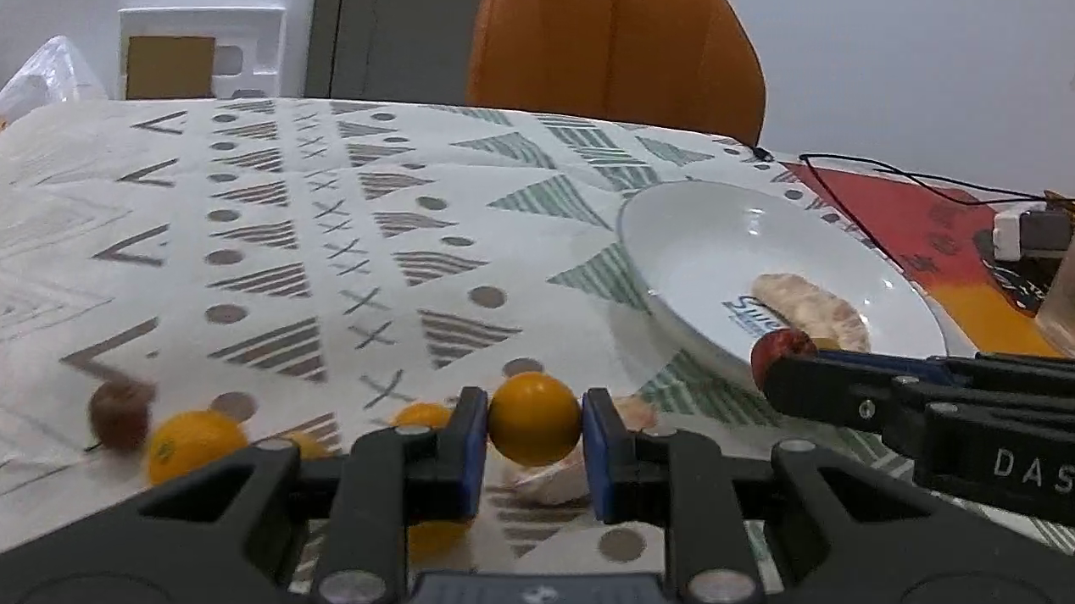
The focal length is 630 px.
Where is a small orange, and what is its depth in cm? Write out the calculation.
Pixel: (534, 412)
Endpoints: (534, 372), (534, 466)
Size in pixels = 466 − 372 = 94 px
True size ≈ 2.3 cm
Distance = focal length × true size ÷ size in pixels = 630 × 2.3 ÷ 94 = 15.4 cm
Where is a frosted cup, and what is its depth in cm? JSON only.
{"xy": [1071, 316], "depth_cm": 42.8}
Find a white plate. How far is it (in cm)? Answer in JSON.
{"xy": [694, 240], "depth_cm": 38.0}
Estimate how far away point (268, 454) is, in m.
0.092
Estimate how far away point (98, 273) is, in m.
0.249
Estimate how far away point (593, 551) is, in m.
0.202
